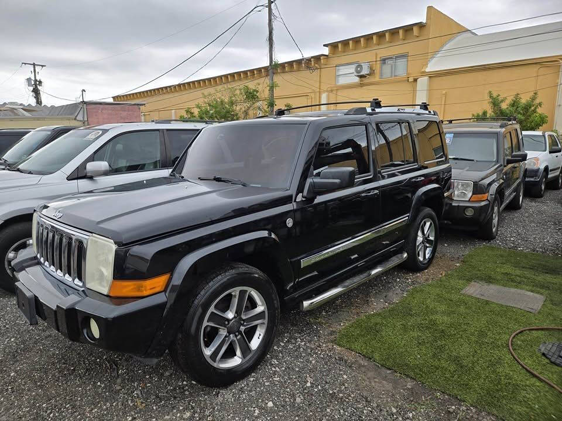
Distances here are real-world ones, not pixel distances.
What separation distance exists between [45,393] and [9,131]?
914 cm

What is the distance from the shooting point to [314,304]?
127 inches

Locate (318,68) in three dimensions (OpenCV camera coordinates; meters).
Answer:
(2.32, -8.72, 24.06)

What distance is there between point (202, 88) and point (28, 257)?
1252 inches

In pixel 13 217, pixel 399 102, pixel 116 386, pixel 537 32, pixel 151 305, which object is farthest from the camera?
pixel 399 102

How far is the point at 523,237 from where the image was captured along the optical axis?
21.6 feet

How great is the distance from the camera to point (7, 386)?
9.30 feet

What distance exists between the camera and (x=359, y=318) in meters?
3.79

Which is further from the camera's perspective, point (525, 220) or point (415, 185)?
point (525, 220)

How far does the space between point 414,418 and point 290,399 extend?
814 millimetres

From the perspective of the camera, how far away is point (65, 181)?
475cm

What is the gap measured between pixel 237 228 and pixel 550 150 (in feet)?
35.1

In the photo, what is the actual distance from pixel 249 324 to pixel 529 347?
2349 mm

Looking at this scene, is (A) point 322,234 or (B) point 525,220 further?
(B) point 525,220

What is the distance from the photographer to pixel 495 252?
19.0 feet

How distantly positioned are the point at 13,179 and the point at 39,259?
220 cm

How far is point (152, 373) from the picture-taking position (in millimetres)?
2967

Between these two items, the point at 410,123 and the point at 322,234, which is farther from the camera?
the point at 410,123

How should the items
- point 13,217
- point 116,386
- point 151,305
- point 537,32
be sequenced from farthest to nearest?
1. point 537,32
2. point 13,217
3. point 116,386
4. point 151,305

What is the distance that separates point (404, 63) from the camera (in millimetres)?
20594

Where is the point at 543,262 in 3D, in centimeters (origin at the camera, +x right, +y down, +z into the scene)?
(358, 71, 534)

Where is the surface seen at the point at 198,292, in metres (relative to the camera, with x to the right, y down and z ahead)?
(-0.53, 0.53, 2.52)

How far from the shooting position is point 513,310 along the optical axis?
12.9 ft
